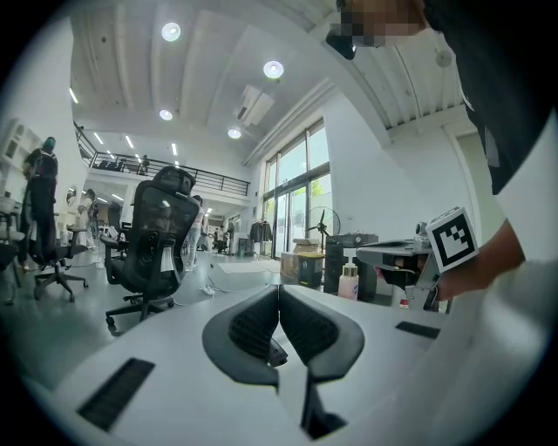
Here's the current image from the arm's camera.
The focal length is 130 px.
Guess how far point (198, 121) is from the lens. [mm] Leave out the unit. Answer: 4672
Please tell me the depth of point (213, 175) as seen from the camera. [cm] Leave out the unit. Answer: 589.1
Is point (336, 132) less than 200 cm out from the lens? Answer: no
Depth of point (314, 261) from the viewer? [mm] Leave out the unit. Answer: 2169
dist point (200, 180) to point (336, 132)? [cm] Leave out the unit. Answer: 581.7
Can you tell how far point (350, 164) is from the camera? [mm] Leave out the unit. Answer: 2499
